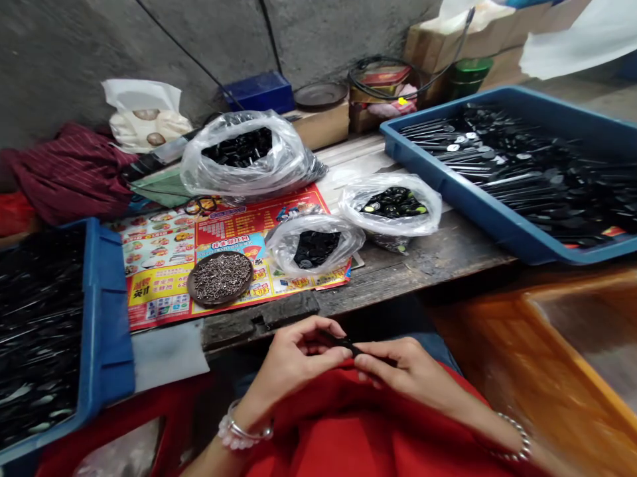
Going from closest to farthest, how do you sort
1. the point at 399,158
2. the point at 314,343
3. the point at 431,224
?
the point at 314,343, the point at 431,224, the point at 399,158

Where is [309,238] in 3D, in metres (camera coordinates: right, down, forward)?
(-0.016, -0.001, 0.361)

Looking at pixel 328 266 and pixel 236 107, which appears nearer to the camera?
pixel 328 266

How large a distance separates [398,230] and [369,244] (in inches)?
2.85

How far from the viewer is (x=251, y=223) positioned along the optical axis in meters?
0.43

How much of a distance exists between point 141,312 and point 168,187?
0.32m

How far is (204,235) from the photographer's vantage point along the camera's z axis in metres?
0.43

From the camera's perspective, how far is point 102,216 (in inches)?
16.79

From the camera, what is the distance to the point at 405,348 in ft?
0.76

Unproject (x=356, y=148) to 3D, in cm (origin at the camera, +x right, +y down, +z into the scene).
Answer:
(9.0, -28.9, 50.6)

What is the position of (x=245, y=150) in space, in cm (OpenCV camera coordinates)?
(-12.4, -19.9, 34.6)

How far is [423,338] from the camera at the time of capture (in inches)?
14.98

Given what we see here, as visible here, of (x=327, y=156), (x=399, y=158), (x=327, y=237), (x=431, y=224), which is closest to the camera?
(x=431, y=224)

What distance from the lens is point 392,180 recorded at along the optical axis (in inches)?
13.17

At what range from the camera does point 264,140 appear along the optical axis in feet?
1.17

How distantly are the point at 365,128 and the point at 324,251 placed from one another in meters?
0.45

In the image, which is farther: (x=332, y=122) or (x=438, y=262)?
(x=332, y=122)

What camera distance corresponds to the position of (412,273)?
1.088 ft

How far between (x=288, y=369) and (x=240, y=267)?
0.686 feet

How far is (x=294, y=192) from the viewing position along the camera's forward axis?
18.07 inches

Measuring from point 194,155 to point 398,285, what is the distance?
0.43 m

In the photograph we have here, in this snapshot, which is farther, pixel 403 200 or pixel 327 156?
pixel 327 156

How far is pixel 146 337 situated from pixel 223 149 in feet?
1.44
